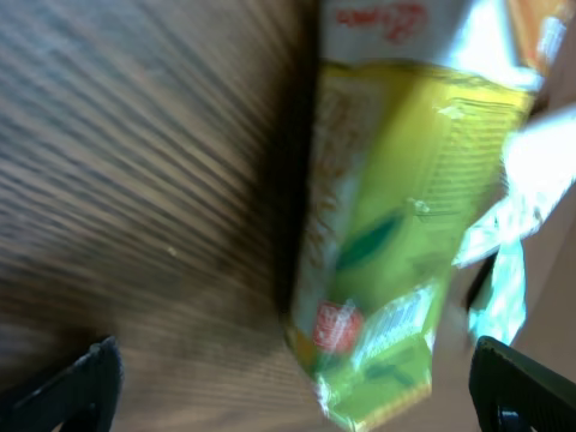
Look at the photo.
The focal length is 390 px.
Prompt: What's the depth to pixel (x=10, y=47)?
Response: About 72 millimeters.

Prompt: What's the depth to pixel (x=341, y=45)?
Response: About 103 millimeters.

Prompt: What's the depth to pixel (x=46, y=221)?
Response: About 86 millimeters.

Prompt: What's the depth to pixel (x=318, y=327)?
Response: About 120 millimeters.

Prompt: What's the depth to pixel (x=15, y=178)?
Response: About 79 millimeters.

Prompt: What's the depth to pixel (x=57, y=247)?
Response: About 90 millimeters.

